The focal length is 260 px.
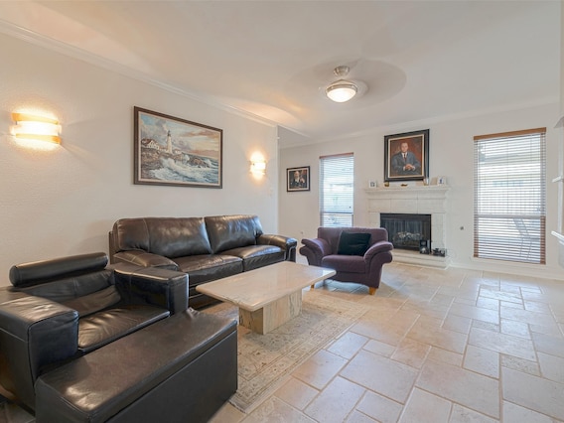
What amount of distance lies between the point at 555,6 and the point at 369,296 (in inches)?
126

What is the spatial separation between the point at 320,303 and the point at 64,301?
2.36m

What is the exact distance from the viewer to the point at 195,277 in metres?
2.74

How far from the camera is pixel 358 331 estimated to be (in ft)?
7.92

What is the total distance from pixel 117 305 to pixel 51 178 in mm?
1686

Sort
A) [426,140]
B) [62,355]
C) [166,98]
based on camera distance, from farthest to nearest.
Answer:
[426,140] > [166,98] > [62,355]

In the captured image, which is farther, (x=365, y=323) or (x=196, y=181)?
(x=196, y=181)

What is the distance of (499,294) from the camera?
3322mm

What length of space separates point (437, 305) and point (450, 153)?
3.12 meters

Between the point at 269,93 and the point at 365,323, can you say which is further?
the point at 269,93

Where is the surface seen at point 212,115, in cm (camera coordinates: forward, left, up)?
(421, 110, 153)

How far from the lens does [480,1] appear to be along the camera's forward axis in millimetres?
2041

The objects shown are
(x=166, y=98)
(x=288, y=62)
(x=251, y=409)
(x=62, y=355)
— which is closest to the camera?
(x=62, y=355)

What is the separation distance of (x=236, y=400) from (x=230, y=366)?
21cm

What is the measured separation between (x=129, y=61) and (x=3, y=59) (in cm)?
105

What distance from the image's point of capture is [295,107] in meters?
4.41

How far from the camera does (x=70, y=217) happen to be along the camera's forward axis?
2828 mm

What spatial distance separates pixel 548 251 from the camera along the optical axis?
13.2ft

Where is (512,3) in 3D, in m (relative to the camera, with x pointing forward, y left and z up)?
(2.07, -1.85, 1.67)

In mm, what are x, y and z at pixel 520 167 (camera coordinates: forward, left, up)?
(4222, -3908, 723)

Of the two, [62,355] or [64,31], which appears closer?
[62,355]

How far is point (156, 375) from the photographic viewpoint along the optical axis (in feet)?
3.72

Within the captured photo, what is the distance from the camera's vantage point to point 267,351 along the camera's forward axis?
2.11 meters
